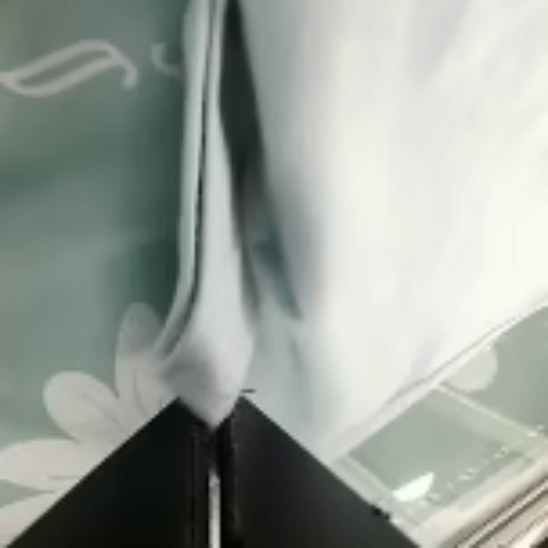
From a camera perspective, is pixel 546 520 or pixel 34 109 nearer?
pixel 34 109

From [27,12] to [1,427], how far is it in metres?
0.088

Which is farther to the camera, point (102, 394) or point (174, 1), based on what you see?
point (102, 394)

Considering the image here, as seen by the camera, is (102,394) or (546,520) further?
(546,520)

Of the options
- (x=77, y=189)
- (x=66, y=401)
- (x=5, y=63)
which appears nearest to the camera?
(x=5, y=63)

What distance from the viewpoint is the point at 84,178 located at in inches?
6.40

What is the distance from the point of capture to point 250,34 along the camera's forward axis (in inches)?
6.65

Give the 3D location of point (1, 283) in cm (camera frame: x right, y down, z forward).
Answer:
(-5.1, 0.2, 16.1)

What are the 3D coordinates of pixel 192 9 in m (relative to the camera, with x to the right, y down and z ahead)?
(-0.015, -0.049, 0.160)

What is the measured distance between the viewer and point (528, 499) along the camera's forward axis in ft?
1.819

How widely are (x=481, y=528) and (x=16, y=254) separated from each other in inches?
16.79

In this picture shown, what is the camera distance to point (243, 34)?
0.169m

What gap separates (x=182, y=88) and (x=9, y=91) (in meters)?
0.038

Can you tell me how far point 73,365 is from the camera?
187 mm

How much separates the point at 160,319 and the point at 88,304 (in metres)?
0.024

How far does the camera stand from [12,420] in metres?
0.182

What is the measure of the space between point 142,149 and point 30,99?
0.096 ft

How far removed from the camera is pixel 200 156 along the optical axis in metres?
0.179

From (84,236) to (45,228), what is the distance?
0.033 feet

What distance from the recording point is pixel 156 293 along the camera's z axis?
7.67 inches

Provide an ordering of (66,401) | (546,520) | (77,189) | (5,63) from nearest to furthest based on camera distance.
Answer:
(5,63), (77,189), (66,401), (546,520)

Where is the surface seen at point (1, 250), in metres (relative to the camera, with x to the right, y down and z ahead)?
(-0.050, -0.004, 0.157)

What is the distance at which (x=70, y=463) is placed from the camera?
20.4 cm
